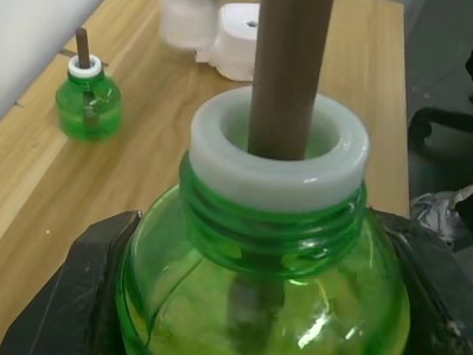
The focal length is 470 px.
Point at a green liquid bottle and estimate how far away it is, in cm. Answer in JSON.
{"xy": [88, 100], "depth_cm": 32.1}
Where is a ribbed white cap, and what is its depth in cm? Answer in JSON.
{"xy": [280, 186], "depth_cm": 5.6}
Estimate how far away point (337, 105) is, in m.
0.067
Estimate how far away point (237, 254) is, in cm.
6.1
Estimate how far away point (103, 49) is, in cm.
40.4
